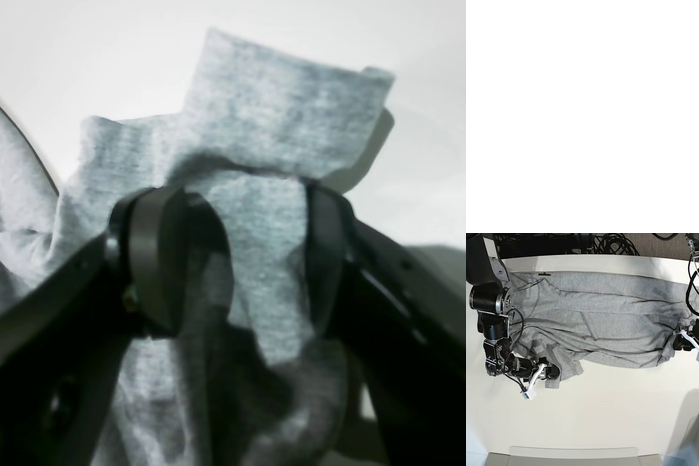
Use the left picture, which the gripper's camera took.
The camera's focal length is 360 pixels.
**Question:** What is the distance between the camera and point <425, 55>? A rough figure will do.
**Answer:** Maybe 111mm.

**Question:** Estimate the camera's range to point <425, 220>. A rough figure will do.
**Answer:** The camera is 111mm from point <425, 220>.

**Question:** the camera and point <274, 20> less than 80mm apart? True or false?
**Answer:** false

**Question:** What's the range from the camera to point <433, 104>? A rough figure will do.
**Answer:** Looks like 110mm.

